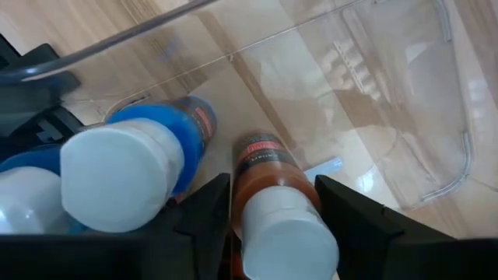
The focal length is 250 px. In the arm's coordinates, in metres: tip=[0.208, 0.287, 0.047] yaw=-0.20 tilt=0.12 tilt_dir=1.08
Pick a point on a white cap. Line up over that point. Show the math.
White cap: pixel (121, 159)
Where the gripper would land: (273, 183)
Offset right in the picture ≈ -0.042 m
Offset up in the picture ≈ 0.025 m
Picture right, in the arm's axes = (cos(yaw), sin(yaw)) = (cos(-0.20), sin(-0.20)) = (0.980, -0.199)
Picture up, in the arm's axes = (-sin(yaw), cos(yaw)) = (0.199, 0.980)
Move = offset right × picture right + offset up × picture up = -0.042 × (0.980, -0.199) + 0.025 × (0.199, 0.980) = (-0.036, 0.033) m
New position = tip + move = (0.208, 0.287) + (-0.036, 0.033) = (0.172, 0.320) m
Distance to move = √((-0.036)² + 0.033²) = 0.049 m
Lined up before moving (within 0.02 m)? 0.049 ≥ 0.02, so no
